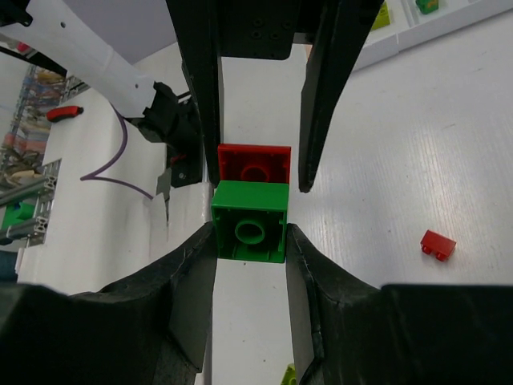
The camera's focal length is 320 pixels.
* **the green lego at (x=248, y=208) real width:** 3.1 cm.
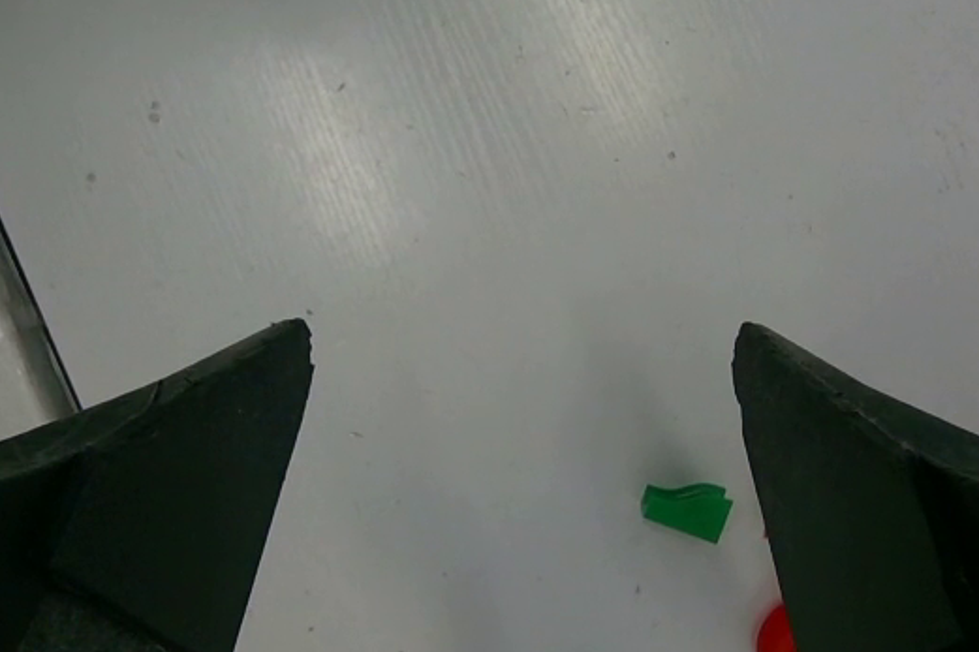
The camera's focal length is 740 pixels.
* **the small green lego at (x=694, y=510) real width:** 1.8 cm.
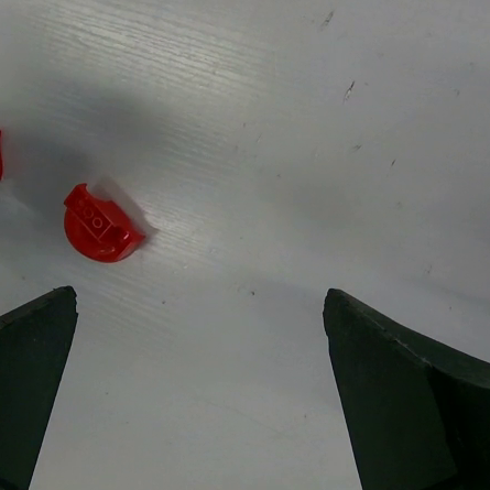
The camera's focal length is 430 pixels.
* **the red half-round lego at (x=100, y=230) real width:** 4.9 cm.
